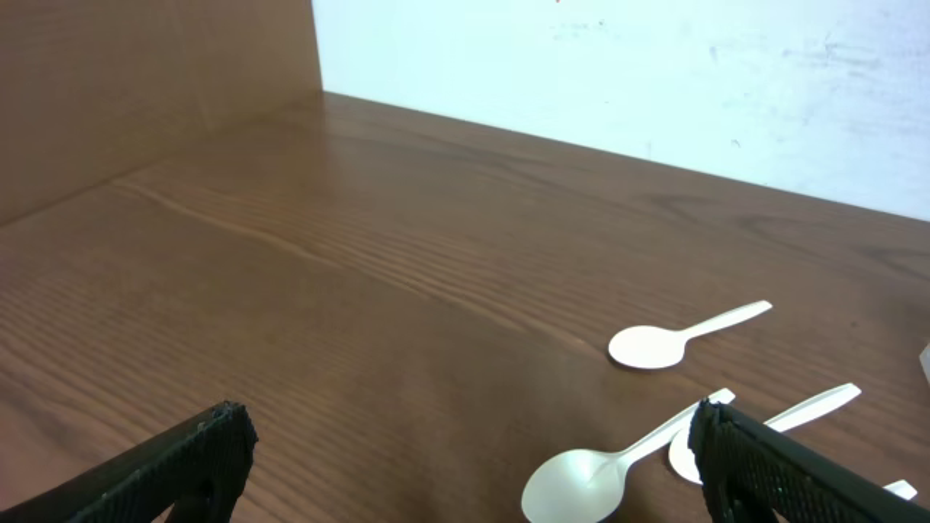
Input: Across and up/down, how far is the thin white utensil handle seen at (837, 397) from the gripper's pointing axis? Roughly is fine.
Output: 0.24 m to the right, then 0.14 m down
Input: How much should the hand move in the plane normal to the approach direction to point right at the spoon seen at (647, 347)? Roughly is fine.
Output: 0.12 m to the right, then 0.12 m down
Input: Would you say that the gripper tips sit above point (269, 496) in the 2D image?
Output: yes
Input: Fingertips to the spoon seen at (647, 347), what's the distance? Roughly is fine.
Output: about 0.25 m
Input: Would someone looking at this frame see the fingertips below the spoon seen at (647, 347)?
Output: yes
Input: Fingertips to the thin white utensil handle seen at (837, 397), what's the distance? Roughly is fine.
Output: about 0.32 m
